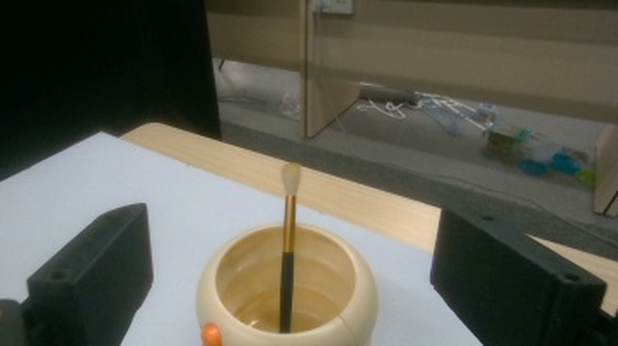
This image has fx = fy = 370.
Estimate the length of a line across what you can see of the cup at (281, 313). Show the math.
Physical size ~ 9.5 cm
Opposite edges: (198, 313), (376, 313)
Apparent size = 376 - 198 = 178 px
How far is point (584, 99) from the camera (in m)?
1.25
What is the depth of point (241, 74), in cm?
271.0
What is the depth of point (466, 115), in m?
2.04
